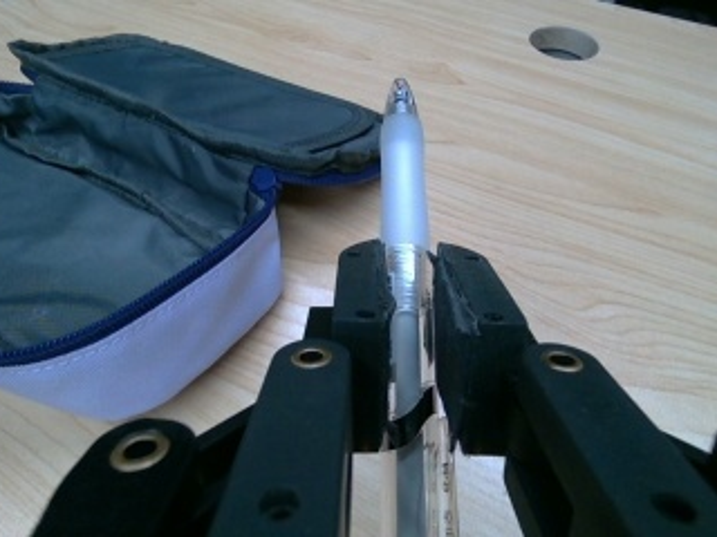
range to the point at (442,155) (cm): 27
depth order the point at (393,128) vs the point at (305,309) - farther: point at (305,309)
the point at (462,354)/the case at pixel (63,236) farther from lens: case at pixel (63,236)
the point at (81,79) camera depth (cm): 25
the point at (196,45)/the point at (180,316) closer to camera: point at (180,316)
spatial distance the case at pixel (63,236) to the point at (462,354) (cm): 21
